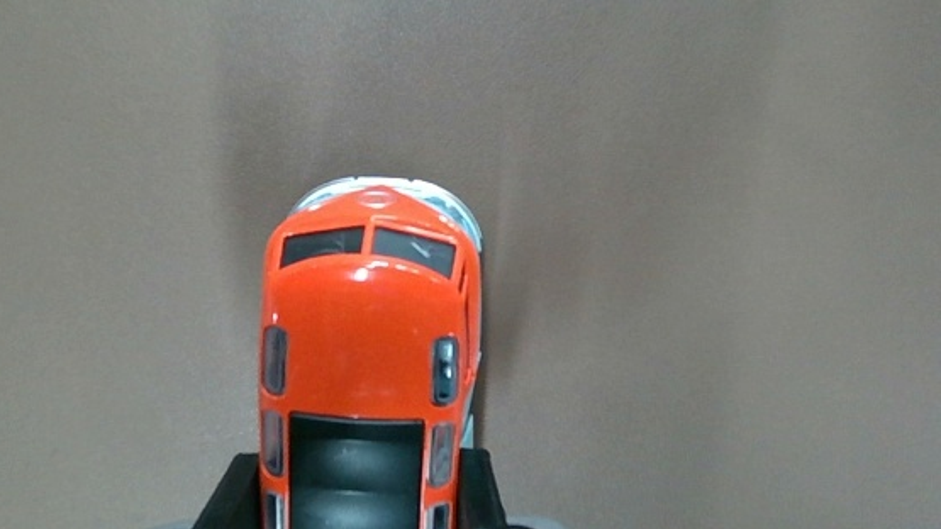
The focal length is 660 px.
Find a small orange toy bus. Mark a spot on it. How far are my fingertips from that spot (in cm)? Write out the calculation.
Where the fingertips would meet: pixel (362, 486), depth ≈ 16.4 cm
Small orange toy bus: pixel (370, 348), depth ≈ 13.0 cm
Ahead = object depth − fingertip depth = 13.0 − 16.4 = -3.4 cm
Right of the fingertips ≈ 0.4 cm
Down from the fingertips ≈ -4.0 cm
Total distance = √(ahead² + right² + down²) = √((-3.4)² + 0.4² + (-4.0)²) = 5.3 cm
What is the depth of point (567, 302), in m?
0.178
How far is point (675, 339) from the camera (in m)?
0.180
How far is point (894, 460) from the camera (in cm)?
18.4
